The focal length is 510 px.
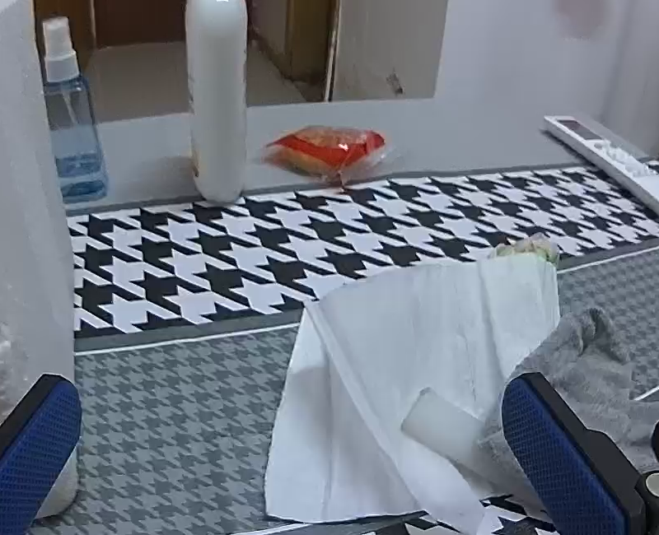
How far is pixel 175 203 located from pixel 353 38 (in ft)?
5.763

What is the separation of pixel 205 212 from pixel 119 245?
0.063m

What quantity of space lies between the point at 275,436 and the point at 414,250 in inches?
6.24

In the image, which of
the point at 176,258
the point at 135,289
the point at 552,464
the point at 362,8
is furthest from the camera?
the point at 362,8

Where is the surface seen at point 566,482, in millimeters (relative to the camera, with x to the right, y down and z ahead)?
(45, 41, 82)

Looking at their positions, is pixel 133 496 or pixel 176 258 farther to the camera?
pixel 176 258

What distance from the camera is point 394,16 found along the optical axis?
151.5cm

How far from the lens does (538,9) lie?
1.293m

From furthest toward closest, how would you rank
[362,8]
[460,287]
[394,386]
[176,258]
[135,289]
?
[362,8]
[176,258]
[135,289]
[460,287]
[394,386]

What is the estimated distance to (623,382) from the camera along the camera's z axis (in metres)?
0.215

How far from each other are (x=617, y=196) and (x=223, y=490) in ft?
1.321

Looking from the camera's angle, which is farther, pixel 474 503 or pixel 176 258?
pixel 176 258

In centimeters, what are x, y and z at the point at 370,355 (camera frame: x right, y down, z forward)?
(1.7, 3.6, 20.2)

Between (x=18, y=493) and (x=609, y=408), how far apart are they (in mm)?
215

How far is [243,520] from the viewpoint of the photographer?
17.2 centimetres

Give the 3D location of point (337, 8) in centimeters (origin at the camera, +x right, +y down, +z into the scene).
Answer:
(4.7, -107.3, 191.8)

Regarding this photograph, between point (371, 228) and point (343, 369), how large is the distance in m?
0.153

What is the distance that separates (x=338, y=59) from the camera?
2043 millimetres

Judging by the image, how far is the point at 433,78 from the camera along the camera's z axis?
1.366 m

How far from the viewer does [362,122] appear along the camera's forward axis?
46.8 cm

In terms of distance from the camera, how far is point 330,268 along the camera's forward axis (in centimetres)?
29.5

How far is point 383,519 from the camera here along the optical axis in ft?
0.585

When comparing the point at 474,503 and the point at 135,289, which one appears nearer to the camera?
the point at 474,503
